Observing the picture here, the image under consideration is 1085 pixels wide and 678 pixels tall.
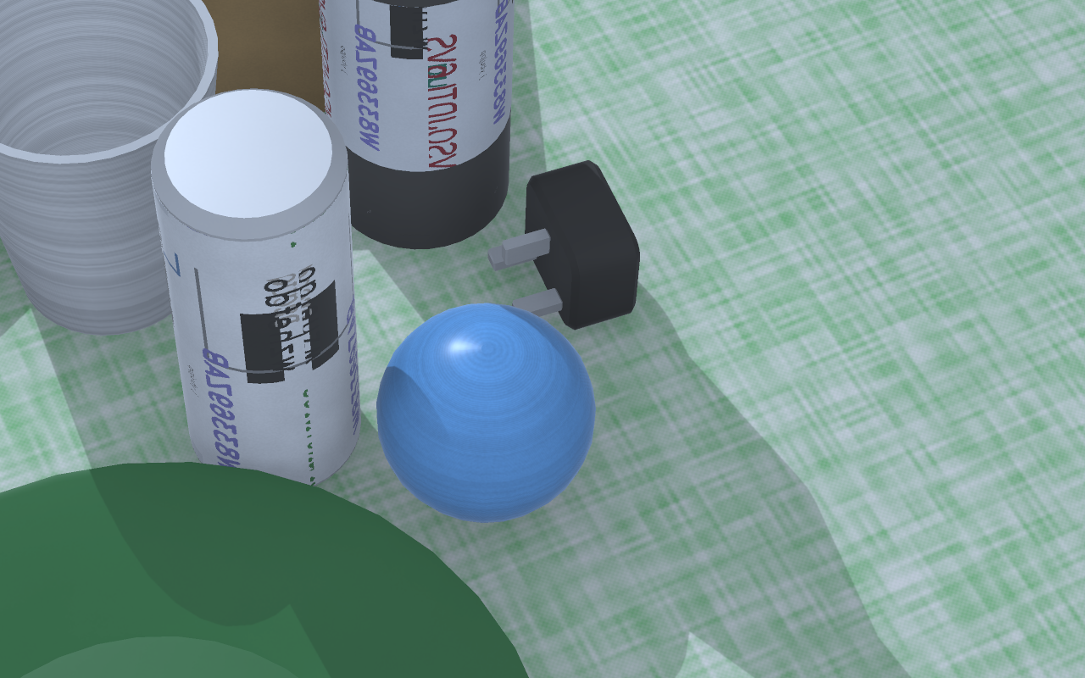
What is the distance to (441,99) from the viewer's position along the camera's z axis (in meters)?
0.78

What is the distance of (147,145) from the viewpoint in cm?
73.4

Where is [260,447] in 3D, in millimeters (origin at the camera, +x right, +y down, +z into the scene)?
(-83, 32, 757)

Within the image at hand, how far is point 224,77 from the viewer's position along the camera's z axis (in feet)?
2.81

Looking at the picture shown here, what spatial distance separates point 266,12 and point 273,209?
171 millimetres

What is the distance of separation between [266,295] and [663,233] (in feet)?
0.63

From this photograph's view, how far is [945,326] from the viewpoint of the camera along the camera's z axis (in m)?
0.83

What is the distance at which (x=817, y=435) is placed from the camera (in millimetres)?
802

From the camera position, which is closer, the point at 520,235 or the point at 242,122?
the point at 242,122

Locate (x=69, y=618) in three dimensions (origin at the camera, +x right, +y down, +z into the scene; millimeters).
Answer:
(-138, 82, 748)

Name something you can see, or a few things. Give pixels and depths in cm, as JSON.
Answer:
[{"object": "ball", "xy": [486, 413], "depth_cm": 73.1}, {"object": "cup", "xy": [86, 106], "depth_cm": 81.8}]

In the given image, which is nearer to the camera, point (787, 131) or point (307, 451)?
point (307, 451)

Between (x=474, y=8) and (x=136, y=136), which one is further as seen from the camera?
(x=136, y=136)

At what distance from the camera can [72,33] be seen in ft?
2.61

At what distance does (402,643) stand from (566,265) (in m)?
0.14

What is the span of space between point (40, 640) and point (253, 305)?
126 mm

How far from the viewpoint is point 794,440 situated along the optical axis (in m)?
0.80

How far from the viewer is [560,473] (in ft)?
2.45
